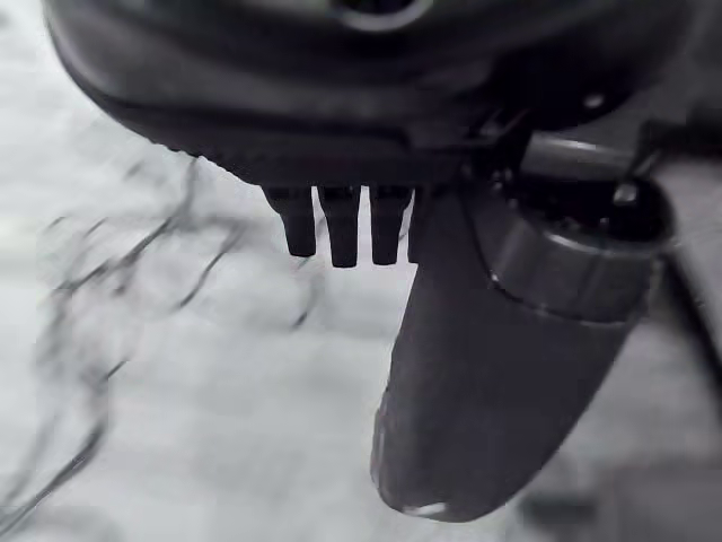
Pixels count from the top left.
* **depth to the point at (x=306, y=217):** 132 millimetres
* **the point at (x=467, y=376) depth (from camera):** 75 millimetres
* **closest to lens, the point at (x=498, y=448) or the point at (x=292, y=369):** The point at (x=498, y=448)
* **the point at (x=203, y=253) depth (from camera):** 752 millimetres
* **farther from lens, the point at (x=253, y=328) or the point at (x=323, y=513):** The point at (x=253, y=328)
